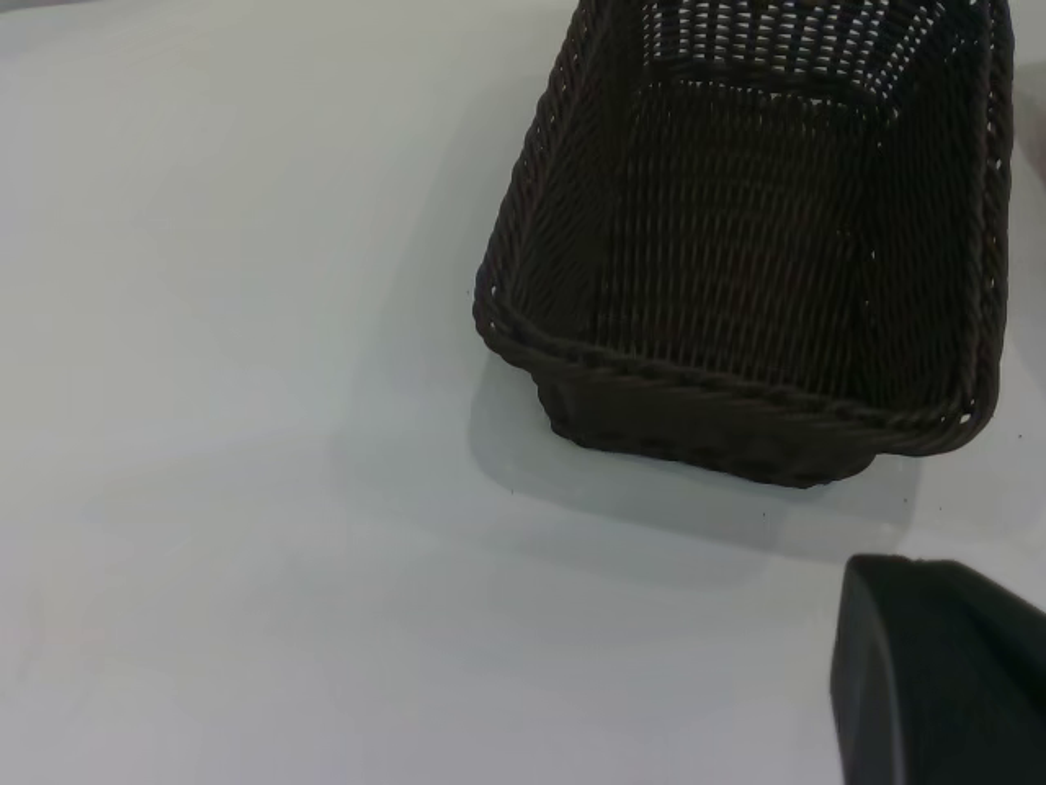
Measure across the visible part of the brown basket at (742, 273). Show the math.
Actual size ≈ 22.6 cm
Edges: (491, 243), (1005, 243)
Apparent size = 1005 - 491 = 514 px
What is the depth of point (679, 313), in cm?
54.6
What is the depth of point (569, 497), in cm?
50.4
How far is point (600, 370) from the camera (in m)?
0.422
